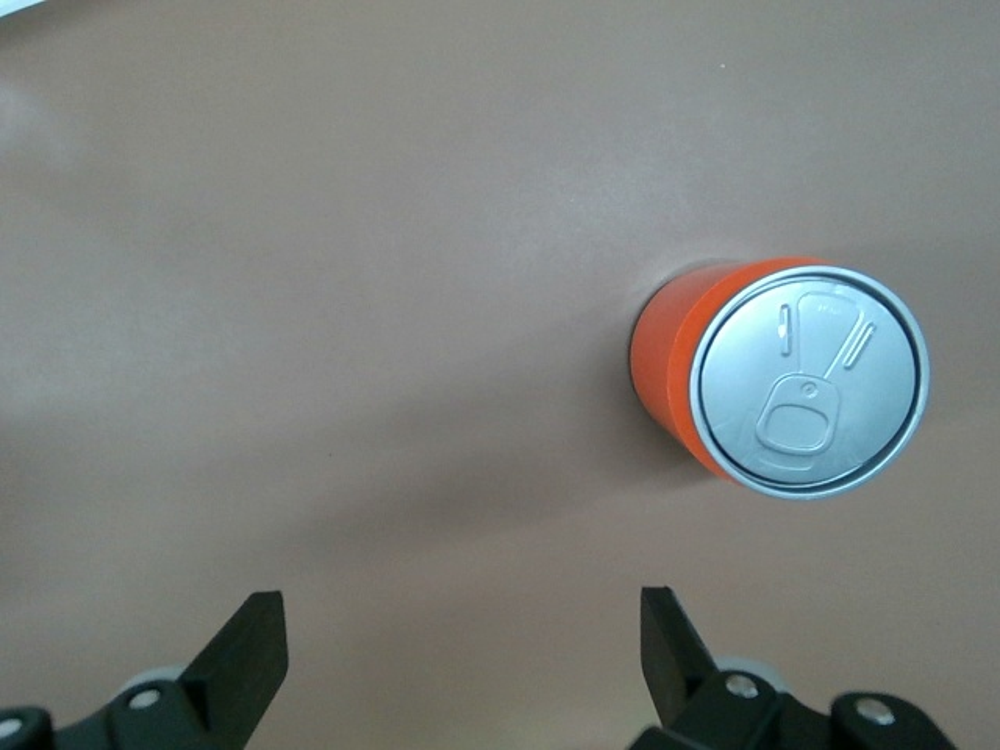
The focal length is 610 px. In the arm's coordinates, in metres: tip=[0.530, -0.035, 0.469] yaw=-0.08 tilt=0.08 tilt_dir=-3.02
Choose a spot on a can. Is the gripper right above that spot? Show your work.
Can: pixel (783, 366)
Going straight down, the gripper lands at: (522, 375)
Gap right in the picture ≈ 0.194 m
Gap up in the picture ≈ 0.031 m
Picture right, in the arm's axes = (cos(yaw), sin(yaw)) = (cos(-0.08), sin(-0.08)) = (0.997, -0.080)
Picture up, in the arm's axes = (-sin(yaw), cos(yaw)) = (0.080, 0.997)
Move = gap right * picture right + gap up * picture up = 0.194 * (0.997, -0.080) + 0.031 * (0.080, 0.997) = (0.196, 0.015) m
New position = tip + move = (0.530, -0.035) + (0.196, 0.015) = (0.726, -0.020) m
Distance to move = sqrt(0.196^2 + 0.015^2) = 0.197 m
Lined up (within 0.02 m)? 0.197 >= 0.02, so no
